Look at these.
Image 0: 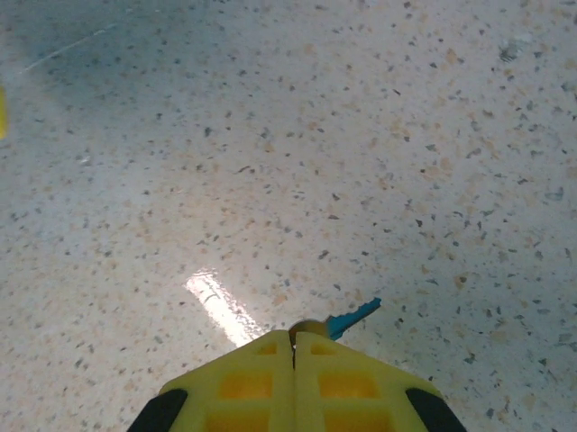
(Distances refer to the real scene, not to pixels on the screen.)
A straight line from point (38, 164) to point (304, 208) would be 14.9 centimeters long.
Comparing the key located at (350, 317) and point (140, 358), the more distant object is point (140, 358).
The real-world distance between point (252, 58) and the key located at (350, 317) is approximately 11.2 centimeters.
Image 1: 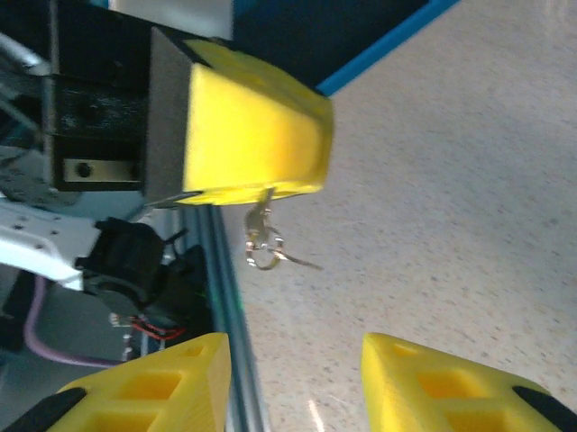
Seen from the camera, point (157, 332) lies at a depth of 41.8 centimeters.
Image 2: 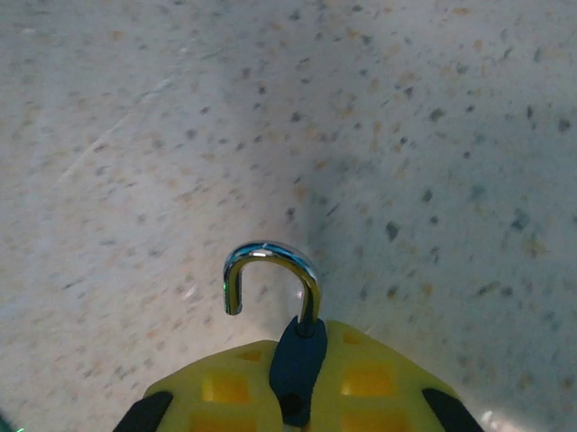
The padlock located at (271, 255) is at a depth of 7.3 centimeters.
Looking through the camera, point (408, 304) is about 8.8 centimeters away.
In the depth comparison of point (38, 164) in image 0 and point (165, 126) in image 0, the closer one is point (165, 126) in image 0.
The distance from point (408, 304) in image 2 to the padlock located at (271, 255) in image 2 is 3.9 centimeters.
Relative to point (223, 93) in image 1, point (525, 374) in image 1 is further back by 14.8 centimeters.
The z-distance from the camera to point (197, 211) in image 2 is 11.3 centimeters.
